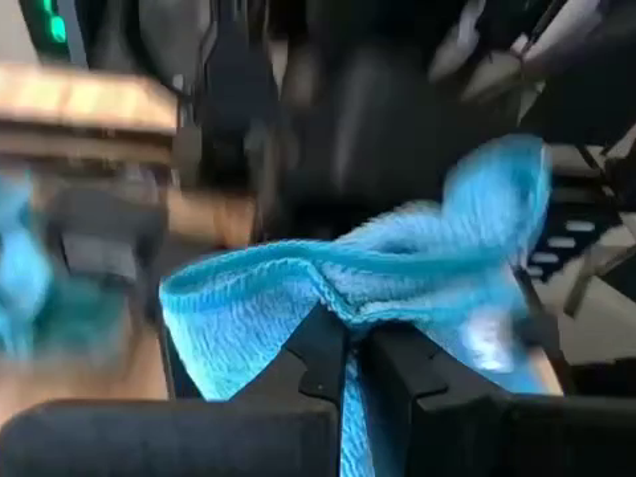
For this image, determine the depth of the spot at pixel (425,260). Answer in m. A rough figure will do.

0.09 m.

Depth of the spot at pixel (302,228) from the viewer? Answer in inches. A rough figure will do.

6 in.

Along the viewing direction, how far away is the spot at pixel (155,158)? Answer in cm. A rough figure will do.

51 cm.

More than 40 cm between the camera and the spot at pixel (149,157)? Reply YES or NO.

YES.

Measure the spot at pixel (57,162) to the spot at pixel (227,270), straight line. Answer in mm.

484 mm.

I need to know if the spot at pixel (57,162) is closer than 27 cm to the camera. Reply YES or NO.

NO.

